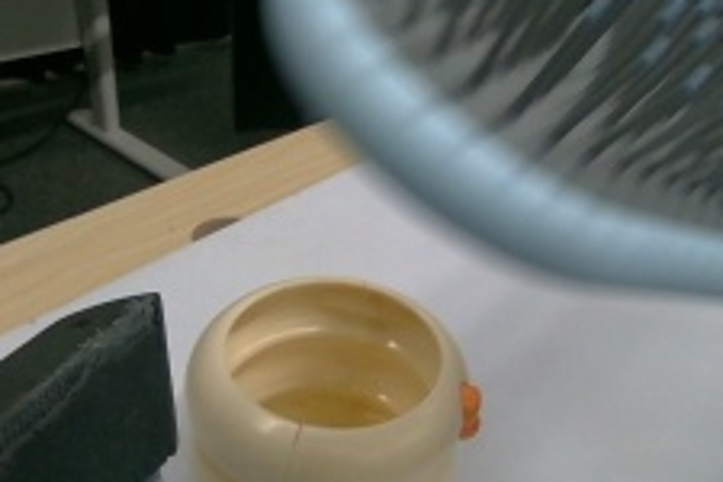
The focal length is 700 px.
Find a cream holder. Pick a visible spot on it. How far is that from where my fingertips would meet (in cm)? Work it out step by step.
Where the fingertips would meet: pixel (509, 319), depth ≈ 11.4 cm
Cream holder: pixel (332, 396), depth ≈ 30.2 cm
Forward = object depth − fingertip depth = 30.2 − 11.4 = 18.8 cm
Right of the fingertips ≈ -6.0 cm
Down from the fingertips ≈ 4.6 cm
Straight-line distance = √(forward² + right² + down²) = √(18.8² + (-6.0)² + 4.6²) = 20.3 cm
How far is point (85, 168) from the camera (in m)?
1.67
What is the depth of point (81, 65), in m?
1.98
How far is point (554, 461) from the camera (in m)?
0.36
